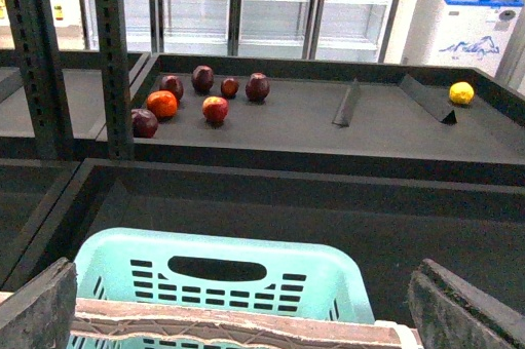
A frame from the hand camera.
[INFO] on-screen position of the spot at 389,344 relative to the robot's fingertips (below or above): below
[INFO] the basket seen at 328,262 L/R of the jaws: right
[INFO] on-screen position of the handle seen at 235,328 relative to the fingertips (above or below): below
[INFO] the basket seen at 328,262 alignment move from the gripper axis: 0.120 m right / 0.211 m down
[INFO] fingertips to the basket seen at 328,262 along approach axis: 0.247 m
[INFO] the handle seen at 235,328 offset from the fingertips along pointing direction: 0.069 m
